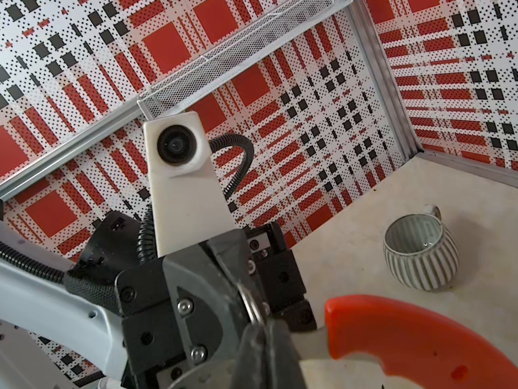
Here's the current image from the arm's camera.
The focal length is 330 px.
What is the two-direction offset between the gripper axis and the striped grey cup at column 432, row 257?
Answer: 23.6 centimetres right, 22.3 centimetres down.
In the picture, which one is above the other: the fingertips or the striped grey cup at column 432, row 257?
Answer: The striped grey cup at column 432, row 257.
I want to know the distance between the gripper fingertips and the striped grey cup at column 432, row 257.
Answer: 43.2 centimetres.
